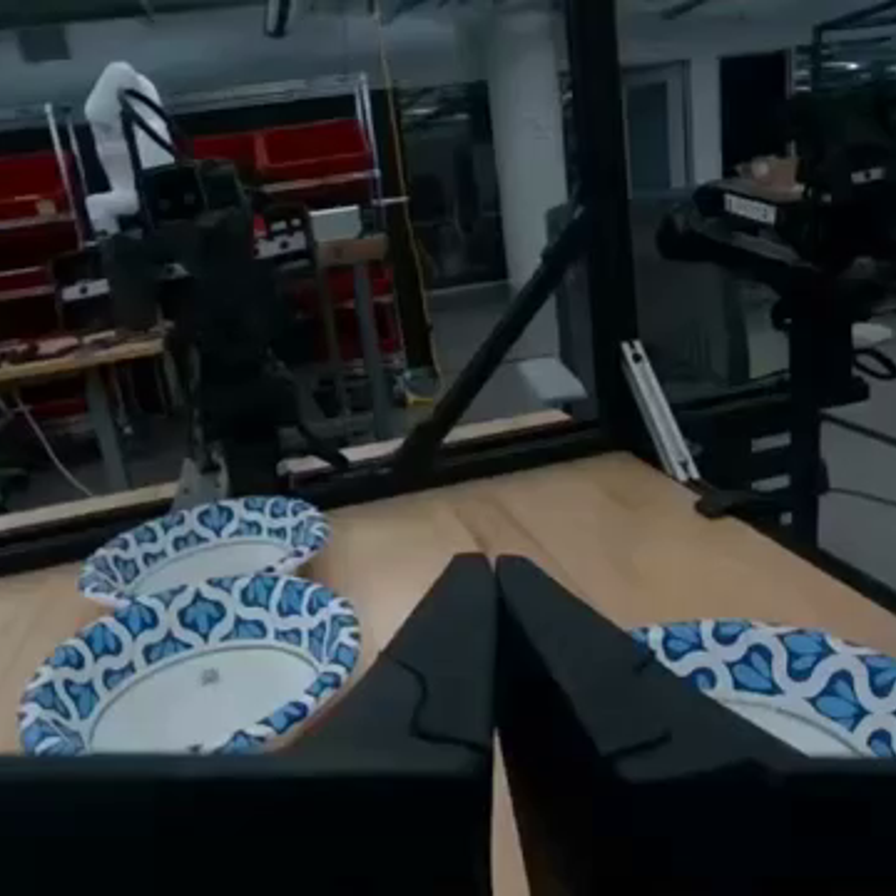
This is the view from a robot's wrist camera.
distance gripper fingertips→the blue-and-white rimmed bowl seen at (210, 668)? I need it in mm.
439

